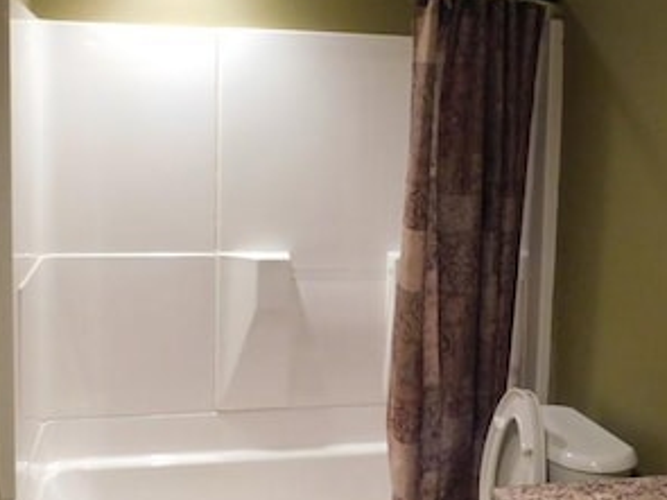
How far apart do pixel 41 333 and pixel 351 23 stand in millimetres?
1506

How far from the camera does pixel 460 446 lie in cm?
283

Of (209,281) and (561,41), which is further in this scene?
(209,281)

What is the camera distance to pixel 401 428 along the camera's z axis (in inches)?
110

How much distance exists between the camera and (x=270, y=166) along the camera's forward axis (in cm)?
335

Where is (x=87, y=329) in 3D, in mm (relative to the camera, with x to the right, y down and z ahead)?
(-821, 263, 3327)

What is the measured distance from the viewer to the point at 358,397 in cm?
352

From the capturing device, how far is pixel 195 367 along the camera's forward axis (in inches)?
134

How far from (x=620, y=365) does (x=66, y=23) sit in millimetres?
2042

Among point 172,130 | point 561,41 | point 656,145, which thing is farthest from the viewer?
point 172,130

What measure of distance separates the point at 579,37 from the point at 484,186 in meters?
0.50

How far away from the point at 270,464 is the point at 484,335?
40.4 inches

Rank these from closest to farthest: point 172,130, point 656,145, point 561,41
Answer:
point 656,145
point 561,41
point 172,130

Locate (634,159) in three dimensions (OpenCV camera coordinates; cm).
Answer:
(75, -23, 241)

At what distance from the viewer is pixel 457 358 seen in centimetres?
275

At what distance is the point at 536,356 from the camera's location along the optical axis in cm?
293

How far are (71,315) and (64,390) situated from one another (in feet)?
0.83

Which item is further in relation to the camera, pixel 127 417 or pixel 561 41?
pixel 127 417

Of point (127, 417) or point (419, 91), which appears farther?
point (127, 417)

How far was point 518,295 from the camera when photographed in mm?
2954

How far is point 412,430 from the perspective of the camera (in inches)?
110

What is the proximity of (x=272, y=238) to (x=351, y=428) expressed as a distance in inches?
29.5

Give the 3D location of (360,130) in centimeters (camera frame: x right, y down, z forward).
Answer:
(10, -42, 338)
